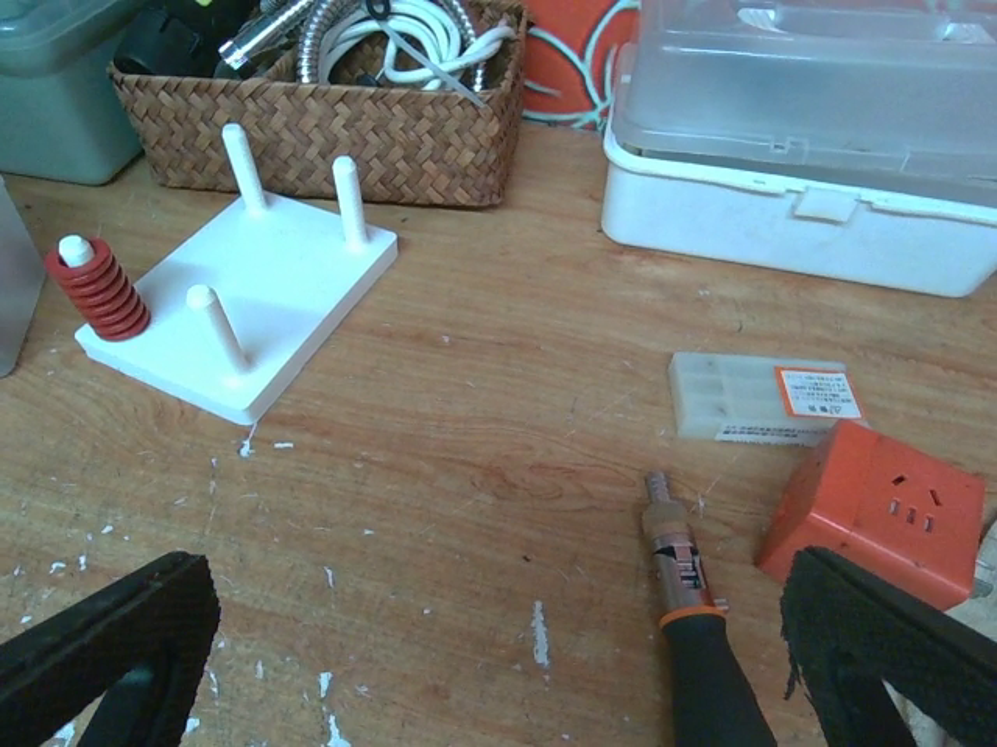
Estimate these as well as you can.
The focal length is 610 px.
Estimate the distance that separates the small plastic case near column 764, row 399 and the screwdriver near column 694, row 623.
=> Roughly 13.4 cm.
Tell me how far it is between the orange socket near column 888, row 498 and the wicker basket near column 326, row 125.
=> I'd say 37.0 cm.
Whats the length of the small plastic case
=> It measures roughly 9.7 cm.
What's the spatial distance between the small red spring near column 97, row 291 and the white lidded box near column 810, row 140?
=> ~39.4 cm
Would you say the orange socket or the small red spring is farther from the camera?
=> the small red spring
Checking: how far is the screwdriver from my camera right now?
=> 24.1 cm from the camera.
